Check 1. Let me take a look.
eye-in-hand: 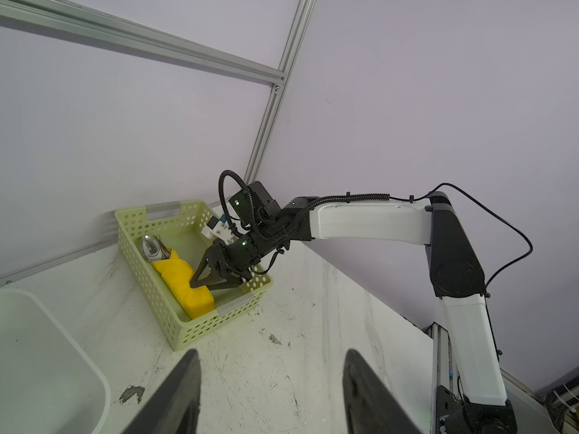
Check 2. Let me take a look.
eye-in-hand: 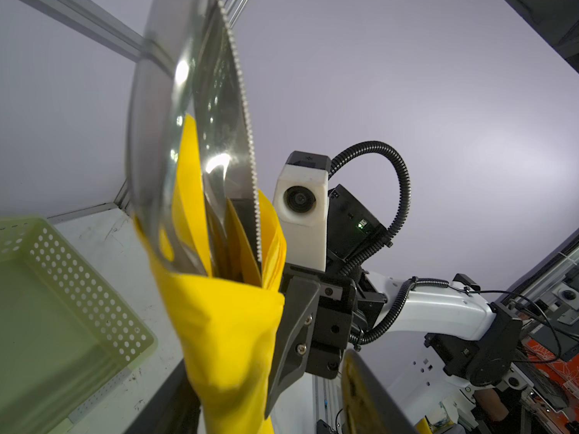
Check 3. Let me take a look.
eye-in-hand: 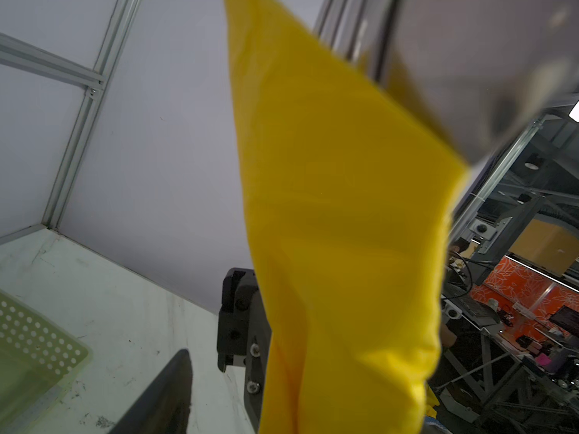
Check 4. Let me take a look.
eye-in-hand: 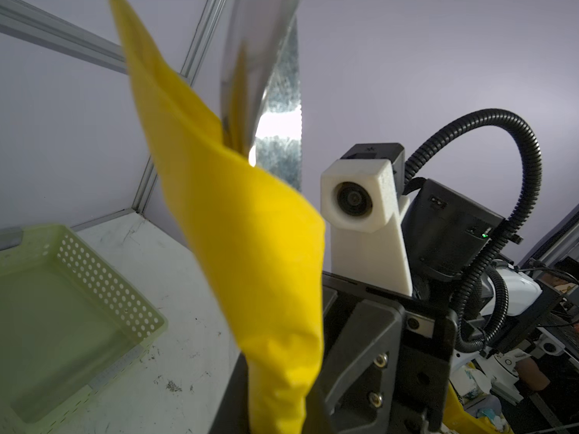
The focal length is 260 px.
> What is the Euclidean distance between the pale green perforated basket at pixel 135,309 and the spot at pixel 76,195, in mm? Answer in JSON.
{"result_mm": 307}
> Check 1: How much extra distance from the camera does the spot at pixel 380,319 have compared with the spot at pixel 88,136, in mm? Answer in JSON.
{"result_mm": 281}
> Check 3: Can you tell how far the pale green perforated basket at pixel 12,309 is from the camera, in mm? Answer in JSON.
{"result_mm": 392}
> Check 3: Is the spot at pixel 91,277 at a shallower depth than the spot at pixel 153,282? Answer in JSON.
{"result": true}
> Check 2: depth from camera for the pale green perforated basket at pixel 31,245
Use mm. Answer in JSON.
{"result_mm": 422}
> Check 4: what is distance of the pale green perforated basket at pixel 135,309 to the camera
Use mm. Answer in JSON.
{"result_mm": 465}
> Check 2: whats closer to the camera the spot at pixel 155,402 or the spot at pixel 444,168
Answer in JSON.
{"result": "spot at pixel 155,402"}
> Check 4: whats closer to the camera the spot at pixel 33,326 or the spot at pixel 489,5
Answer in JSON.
{"result": "spot at pixel 33,326"}
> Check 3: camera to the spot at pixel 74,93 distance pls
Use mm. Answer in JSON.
{"result_mm": 573}
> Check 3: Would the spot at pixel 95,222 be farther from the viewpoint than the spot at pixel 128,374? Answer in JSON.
{"result": true}
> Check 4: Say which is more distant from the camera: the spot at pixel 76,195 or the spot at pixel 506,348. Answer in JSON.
{"result": "spot at pixel 76,195"}
